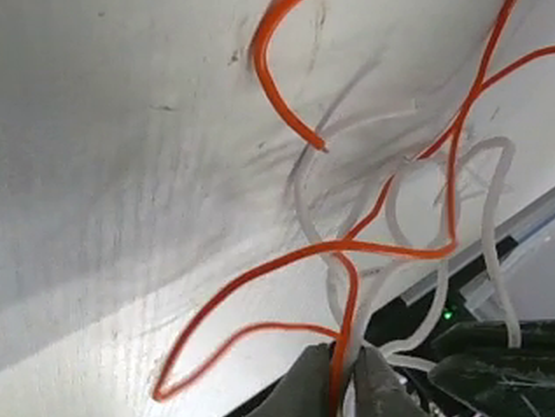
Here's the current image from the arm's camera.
**Question:** Is point (x=160, y=260) farther from the camera than point (x=289, y=9)? Reply YES or NO.
**Answer:** YES

**Question:** Is point (x=286, y=291) farther from the camera than point (x=548, y=183)? Reply YES or NO.
**Answer:** NO

**Question:** Is point (x=216, y=16) farther from the camera than point (x=123, y=363)? Reply YES or NO.
**Answer:** NO

